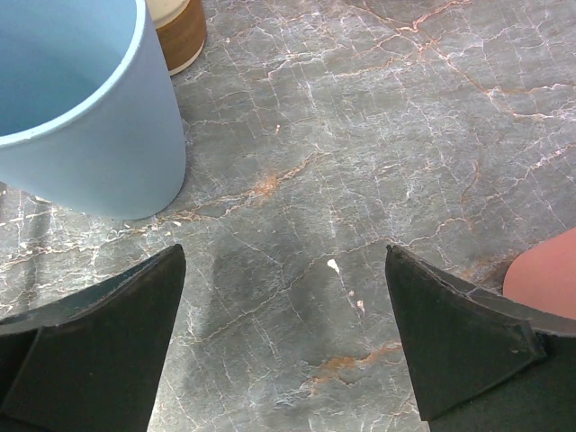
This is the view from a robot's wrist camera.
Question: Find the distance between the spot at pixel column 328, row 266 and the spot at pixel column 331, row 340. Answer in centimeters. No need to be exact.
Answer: 4 cm

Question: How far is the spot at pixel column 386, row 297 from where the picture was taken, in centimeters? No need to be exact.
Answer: 18 cm

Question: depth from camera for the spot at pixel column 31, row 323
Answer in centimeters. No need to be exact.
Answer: 7 cm

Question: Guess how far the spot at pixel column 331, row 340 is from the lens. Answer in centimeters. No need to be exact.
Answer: 17 cm

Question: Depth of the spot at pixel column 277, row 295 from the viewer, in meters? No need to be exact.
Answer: 0.18 m

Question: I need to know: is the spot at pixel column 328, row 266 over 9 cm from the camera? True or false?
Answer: true

